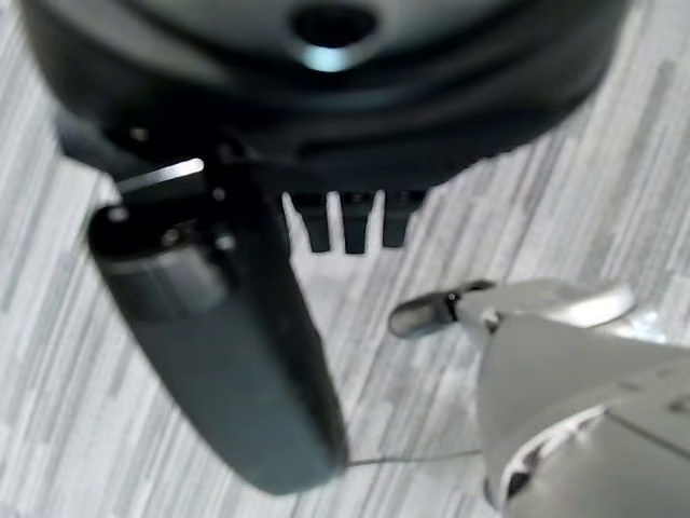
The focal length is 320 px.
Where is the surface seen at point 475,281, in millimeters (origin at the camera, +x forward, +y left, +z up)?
(608, -246, -20)

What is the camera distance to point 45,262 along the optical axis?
0.67 metres

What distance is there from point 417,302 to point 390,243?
476mm

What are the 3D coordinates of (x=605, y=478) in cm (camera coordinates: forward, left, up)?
(10.9, -8.8, -7.0)

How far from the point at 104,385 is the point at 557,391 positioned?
811mm

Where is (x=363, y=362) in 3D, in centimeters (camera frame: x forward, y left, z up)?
(64.4, -3.9, -18.2)

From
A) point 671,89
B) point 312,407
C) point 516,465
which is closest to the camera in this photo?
point 312,407

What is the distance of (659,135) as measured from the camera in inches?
23.41

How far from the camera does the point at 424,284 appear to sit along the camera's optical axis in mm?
616

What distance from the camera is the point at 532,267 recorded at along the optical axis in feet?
1.99

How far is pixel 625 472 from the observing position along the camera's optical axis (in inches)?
4.12

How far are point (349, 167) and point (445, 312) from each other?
0.53 meters

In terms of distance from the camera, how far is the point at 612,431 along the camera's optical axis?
0.386 feet

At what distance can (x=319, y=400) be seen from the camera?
0.08m

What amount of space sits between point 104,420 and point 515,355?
0.81 metres

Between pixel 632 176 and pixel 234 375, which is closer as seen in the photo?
pixel 234 375

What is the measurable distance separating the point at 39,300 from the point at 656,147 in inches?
49.16

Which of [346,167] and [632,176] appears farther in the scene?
[632,176]

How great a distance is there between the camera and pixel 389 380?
25.14 inches

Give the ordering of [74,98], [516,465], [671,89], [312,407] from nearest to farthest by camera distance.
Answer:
[74,98], [312,407], [516,465], [671,89]

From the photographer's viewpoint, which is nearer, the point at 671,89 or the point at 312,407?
the point at 312,407

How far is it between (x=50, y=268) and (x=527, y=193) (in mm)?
961

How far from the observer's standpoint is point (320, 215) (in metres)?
0.13
